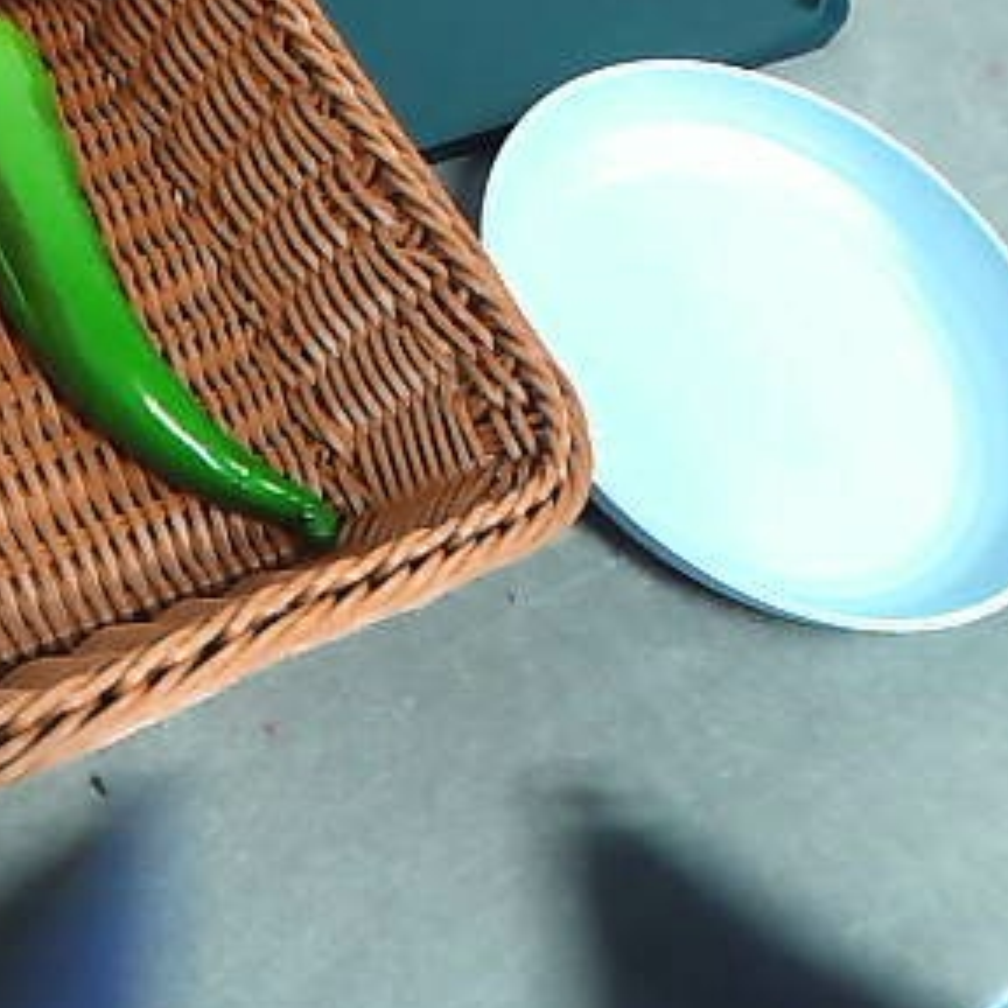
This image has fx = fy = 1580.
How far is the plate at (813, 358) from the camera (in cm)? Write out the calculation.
True size ≈ 19.2 cm
Edge pixels: (674, 60), (919, 629)
Size in pixels = sqrt((919 - 674)^2 + (629 - 60)^2) = 620 px
Distance from the camera = focal length * true size / size in pixels = 1580 * 19.2 / 620 = 48.9 cm
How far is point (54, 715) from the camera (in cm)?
29.2
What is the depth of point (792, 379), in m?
0.487
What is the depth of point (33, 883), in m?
0.110
